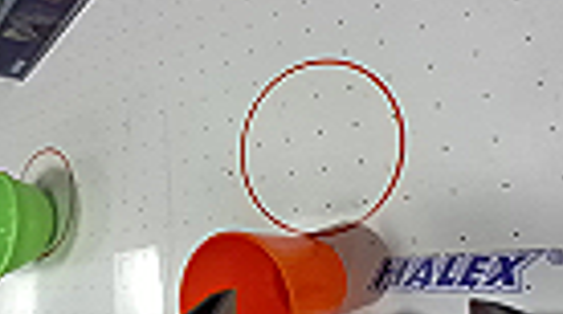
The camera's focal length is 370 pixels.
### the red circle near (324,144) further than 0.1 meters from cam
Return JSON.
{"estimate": true}

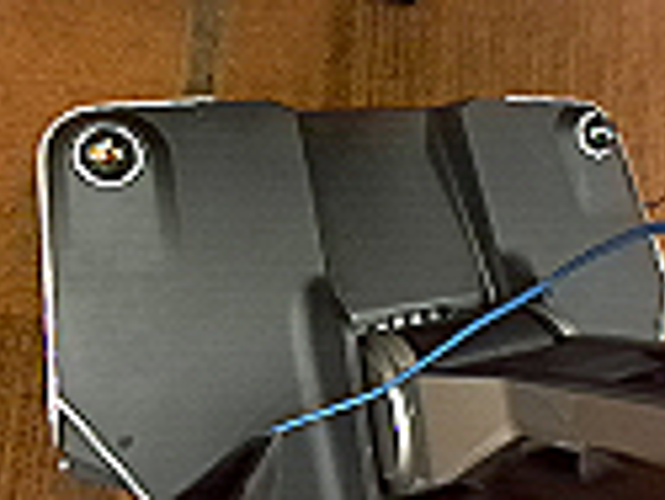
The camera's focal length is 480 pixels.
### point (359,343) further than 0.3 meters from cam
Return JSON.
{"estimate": true}

